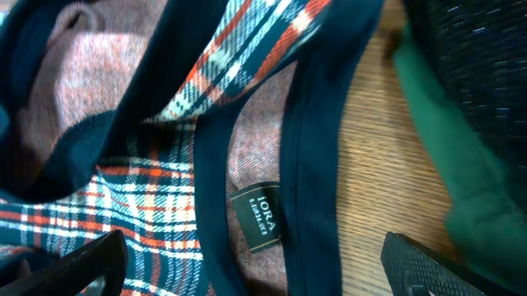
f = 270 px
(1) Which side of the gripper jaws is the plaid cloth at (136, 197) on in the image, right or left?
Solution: left
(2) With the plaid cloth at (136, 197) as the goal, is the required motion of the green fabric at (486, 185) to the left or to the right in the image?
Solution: left
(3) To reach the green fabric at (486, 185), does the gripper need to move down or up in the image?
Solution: up
